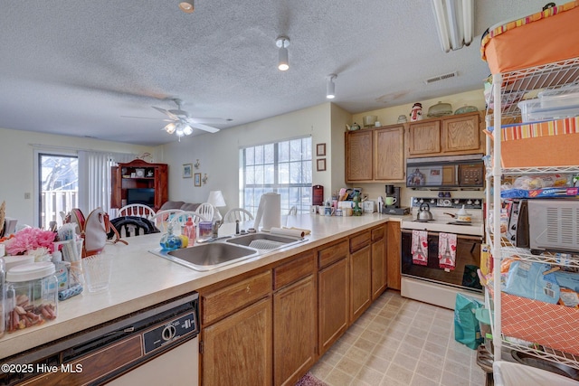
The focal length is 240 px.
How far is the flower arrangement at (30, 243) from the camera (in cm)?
77.1
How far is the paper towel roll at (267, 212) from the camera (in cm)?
195.6
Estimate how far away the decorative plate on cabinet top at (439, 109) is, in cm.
297.9
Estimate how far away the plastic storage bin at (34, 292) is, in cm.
63.0
